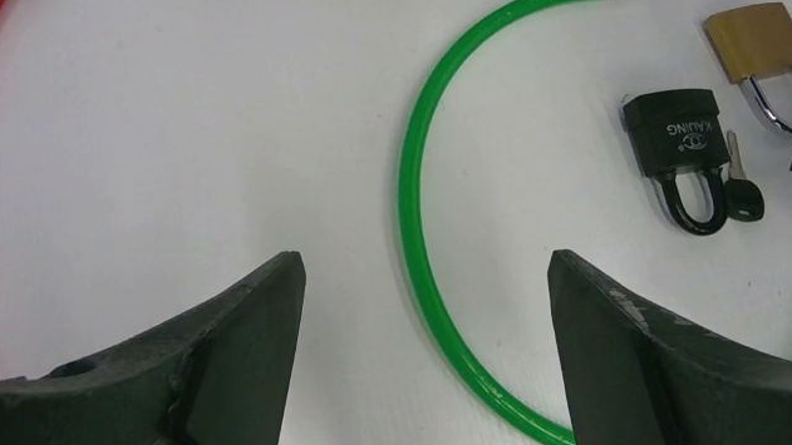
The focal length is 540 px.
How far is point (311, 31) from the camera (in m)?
0.321
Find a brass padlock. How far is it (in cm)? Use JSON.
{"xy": [752, 30], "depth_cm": 37.4}
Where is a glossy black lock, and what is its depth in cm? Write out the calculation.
Pixel: (670, 117)
Endpoints: (666, 92), (698, 235)
Apparent size = sqrt((698 - 666)^2 + (235 - 92)^2) = 147 px
True size: about 8.7 cm
Distance from the camera = focal length * true size / apparent size = 540 * 8.7 / 147 = 32.0 cm
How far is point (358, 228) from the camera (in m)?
0.288
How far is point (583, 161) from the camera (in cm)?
32.9
